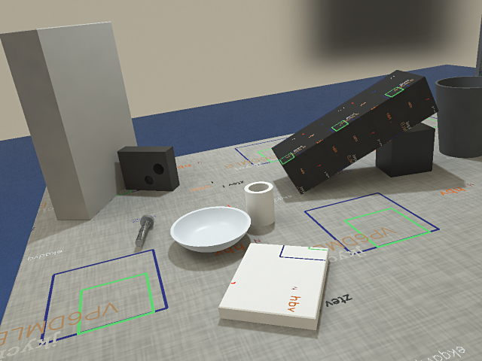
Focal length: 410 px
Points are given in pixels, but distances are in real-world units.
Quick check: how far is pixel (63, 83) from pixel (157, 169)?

about 160 millimeters

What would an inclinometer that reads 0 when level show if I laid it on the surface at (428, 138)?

about 90 degrees

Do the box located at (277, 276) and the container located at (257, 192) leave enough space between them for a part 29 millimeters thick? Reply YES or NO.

YES

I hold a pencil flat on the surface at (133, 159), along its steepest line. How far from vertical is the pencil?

about 0 degrees

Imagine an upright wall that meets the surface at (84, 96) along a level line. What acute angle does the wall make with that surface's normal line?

about 90 degrees

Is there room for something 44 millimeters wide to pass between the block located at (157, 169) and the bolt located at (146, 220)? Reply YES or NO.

YES

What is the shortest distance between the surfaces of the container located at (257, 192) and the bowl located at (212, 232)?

about 7 millimeters

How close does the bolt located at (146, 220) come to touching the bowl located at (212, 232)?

about 32 millimeters

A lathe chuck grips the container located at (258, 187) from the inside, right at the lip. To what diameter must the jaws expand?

about 22 millimeters

